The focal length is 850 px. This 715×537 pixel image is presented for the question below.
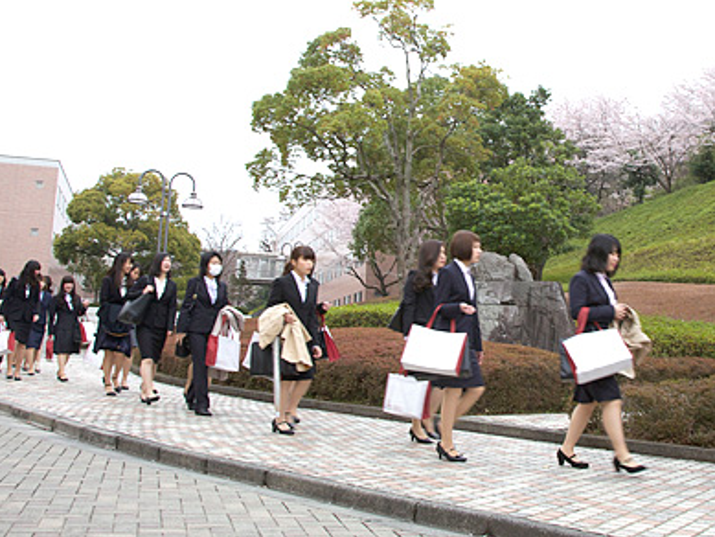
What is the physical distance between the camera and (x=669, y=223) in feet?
126

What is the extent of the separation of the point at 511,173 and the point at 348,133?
6.39m

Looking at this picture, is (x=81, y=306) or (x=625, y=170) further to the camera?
(x=625, y=170)

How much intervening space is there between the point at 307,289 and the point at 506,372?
303 centimetres

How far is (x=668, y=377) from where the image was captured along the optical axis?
1060 centimetres

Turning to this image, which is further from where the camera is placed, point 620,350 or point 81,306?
point 81,306

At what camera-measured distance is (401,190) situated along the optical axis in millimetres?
30712

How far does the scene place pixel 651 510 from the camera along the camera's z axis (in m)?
5.15

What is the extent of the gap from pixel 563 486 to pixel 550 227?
23645 millimetres

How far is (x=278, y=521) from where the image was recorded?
5220mm

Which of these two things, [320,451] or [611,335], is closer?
[611,335]

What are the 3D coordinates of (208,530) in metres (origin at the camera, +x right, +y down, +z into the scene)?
(-0.82, 1.45, 4.92)

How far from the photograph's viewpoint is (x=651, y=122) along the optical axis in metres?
49.5

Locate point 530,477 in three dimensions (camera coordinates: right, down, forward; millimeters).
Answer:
(1282, 1542, 6295)

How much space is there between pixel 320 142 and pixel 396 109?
293cm

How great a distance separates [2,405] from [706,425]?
28.4ft

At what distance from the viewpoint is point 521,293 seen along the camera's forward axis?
19.3m

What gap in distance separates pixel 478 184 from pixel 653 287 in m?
7.24

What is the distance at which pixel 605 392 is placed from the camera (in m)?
6.28

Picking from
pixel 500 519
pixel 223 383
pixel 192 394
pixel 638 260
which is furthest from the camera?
pixel 638 260

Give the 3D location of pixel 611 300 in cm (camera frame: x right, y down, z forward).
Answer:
(197, 25, 648)

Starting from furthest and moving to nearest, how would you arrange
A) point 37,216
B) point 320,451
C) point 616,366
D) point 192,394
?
1. point 37,216
2. point 192,394
3. point 320,451
4. point 616,366

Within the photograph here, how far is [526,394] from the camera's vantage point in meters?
10.7
